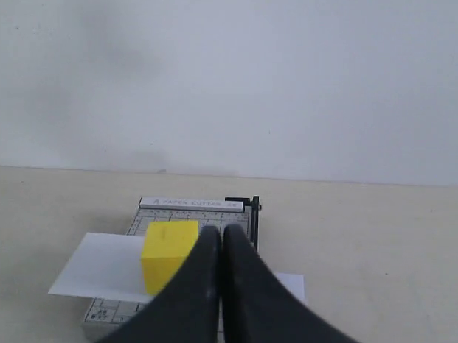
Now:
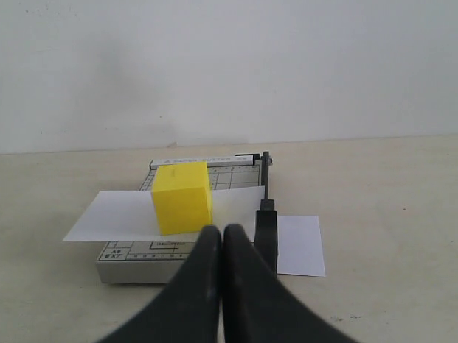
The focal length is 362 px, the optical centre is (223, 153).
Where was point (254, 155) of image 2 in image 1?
[243, 201]
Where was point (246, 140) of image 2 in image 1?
[236, 174]
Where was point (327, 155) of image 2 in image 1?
[316, 200]
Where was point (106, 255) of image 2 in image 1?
[92, 316]
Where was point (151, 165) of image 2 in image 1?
[140, 204]
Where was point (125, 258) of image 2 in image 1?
[111, 321]
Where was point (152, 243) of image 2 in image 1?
[138, 304]
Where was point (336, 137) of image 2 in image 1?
[325, 178]
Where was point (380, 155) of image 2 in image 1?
[367, 205]
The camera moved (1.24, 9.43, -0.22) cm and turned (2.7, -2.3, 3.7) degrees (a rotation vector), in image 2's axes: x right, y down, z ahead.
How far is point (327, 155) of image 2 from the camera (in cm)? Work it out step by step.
Same point in image 1: (316, 200)
Lens distortion: small
Corrected for the turn = (316, 200) rotated by (-2.7, 2.3, -3.7) degrees = (336, 211)
Shift in y = 211 - 155 = 56 px
Pixels from centre = 211 - 153 = 58 px
Depth = (focal length * move down - pixels from centre * move ahead) / shift = (362 * 9.43 - 58 * (-0.22)) / 56 = (3413.66 - (-12.76)) / 56 = 3426.42 / 56 = 61.2 cm
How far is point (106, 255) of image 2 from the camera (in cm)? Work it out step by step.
Same point in image 1: (92, 316)
Lens distortion: small
Corrected for the turn = (92, 316) rotated by (-2.7, 2.3, -3.7) degrees = (117, 342)
Shift in y = 342 - 255 = 87 px
Pixels from centre = 342 - 153 = 189 px
Depth = (focal length * move down - pixels from centre * move ahead) / shift = (362 * 9.43 - 189 * (-0.22)) / 87 = (3413.66 - (-41.58)) / 87 = 3455.24 / 87 = 39.7 cm
